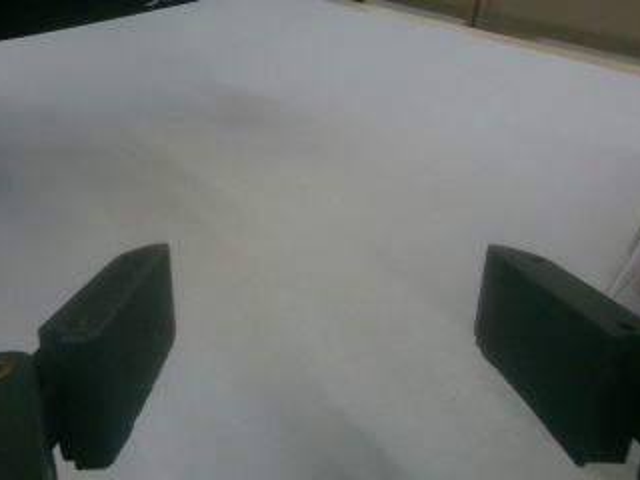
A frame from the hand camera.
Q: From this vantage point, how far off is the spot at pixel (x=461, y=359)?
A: Close to 17.0 centimetres.
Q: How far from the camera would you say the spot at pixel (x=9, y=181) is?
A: The spot at pixel (x=9, y=181) sits about 25.0 centimetres away.
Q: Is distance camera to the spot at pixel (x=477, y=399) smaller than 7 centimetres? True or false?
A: false
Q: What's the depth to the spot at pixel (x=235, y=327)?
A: Maybe 17.7 centimetres.
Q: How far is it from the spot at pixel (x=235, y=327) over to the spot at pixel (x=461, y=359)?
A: Roughly 8.9 centimetres in a straight line.
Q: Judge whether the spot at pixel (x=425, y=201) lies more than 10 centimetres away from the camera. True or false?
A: true
